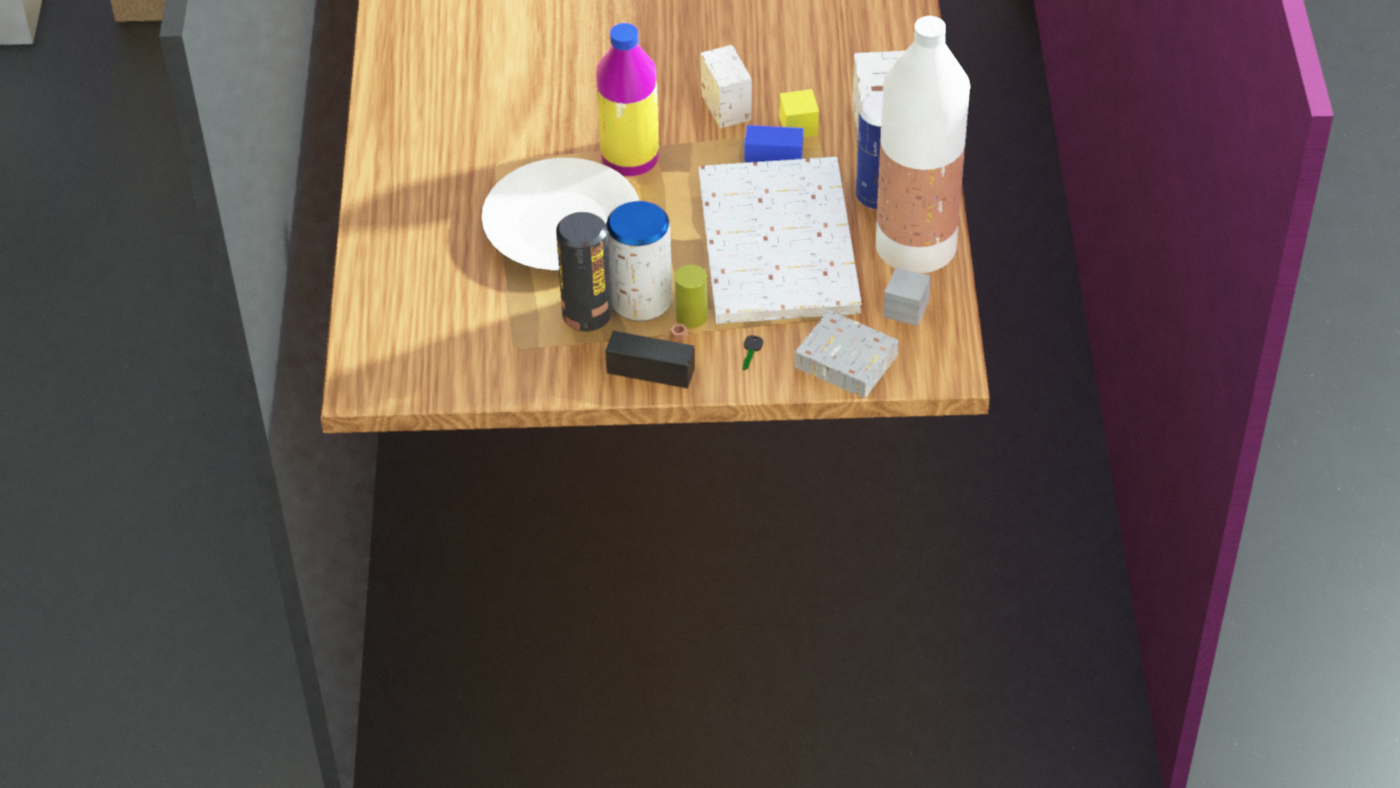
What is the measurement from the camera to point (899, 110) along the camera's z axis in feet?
8.950

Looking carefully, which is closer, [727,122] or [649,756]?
[727,122]

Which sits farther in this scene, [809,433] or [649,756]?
[809,433]

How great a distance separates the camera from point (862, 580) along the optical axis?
141.54 inches

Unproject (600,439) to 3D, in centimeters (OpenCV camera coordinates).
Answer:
(-14.0, 6.4, 376.6)

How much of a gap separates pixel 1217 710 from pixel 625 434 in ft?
2.971

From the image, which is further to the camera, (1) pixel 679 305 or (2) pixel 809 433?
(2) pixel 809 433

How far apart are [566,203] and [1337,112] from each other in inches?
66.45

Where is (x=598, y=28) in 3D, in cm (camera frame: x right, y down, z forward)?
(-12.0, -43.1, 316.4)

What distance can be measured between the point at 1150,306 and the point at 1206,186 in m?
0.399

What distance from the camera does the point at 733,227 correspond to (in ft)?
9.580

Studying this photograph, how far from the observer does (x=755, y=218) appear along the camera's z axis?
115.30 inches

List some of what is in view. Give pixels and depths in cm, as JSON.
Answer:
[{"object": "box", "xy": [846, 353], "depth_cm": 278.2}]

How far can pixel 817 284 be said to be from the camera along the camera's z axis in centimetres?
286.1

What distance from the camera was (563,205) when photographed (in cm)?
296.2

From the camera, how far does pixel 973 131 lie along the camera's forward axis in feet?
13.678

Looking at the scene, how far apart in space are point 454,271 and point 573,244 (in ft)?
0.698

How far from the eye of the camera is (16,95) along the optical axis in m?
4.258
